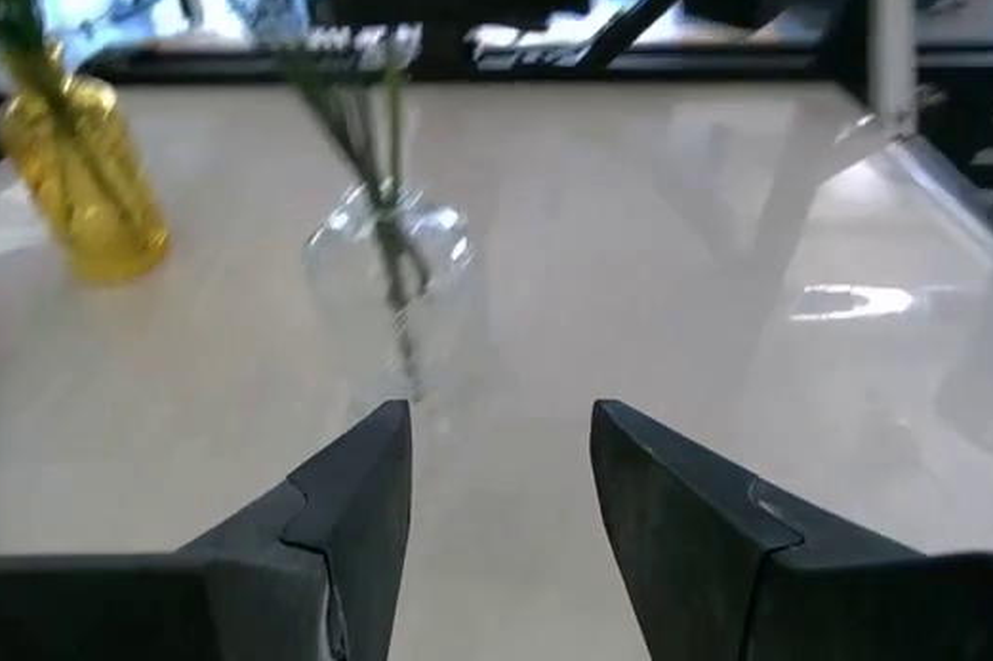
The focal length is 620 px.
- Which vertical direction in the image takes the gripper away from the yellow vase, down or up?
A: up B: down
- B
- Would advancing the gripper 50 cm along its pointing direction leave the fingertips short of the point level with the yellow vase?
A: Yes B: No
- B
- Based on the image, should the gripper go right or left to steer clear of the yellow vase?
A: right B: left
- A
